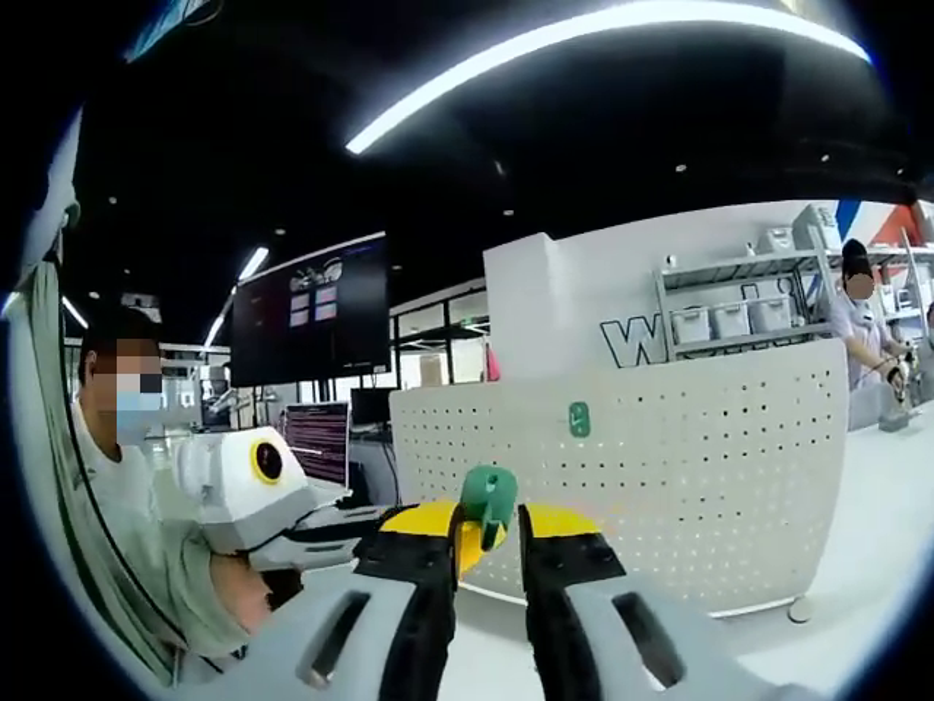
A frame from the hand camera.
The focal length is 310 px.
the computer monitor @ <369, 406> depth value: 2802mm
